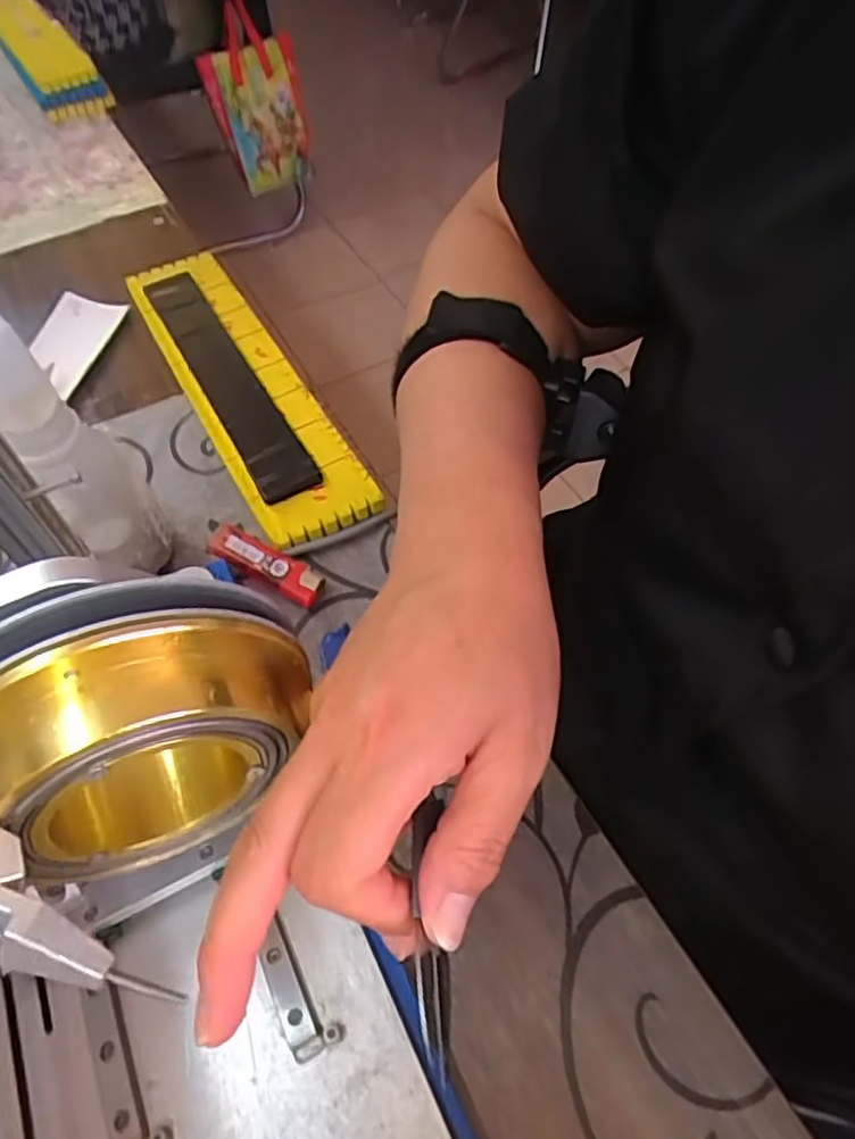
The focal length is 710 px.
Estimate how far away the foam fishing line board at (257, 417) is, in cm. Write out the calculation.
Opposite edges: (173, 261), (335, 534)
Real size ≈ 23.6 cm
Apparent size = √((335 - 173)² + (534 - 261)²) = 317 px
Depth = focal length · real size / apparent size = 710 · 23.6 / 317 = 52.9 cm
